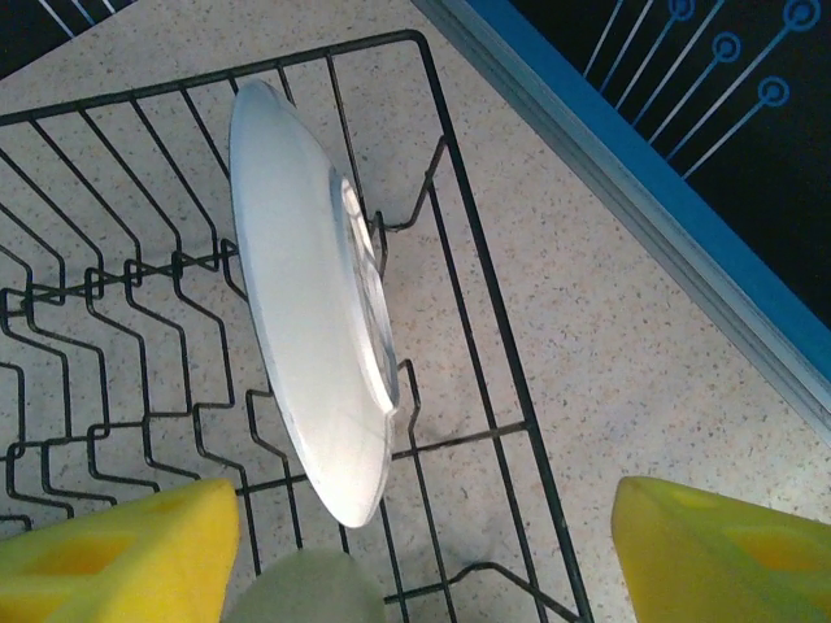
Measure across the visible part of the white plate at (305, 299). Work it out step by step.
Actual size ≈ 17.4 cm
Opposite edges: (269, 85), (366, 522)
Size in pixels = √((366 - 269)² + (522 - 85)²) = 448 px
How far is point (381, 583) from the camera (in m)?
0.303
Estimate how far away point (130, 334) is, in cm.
33.7
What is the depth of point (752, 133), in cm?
30.9
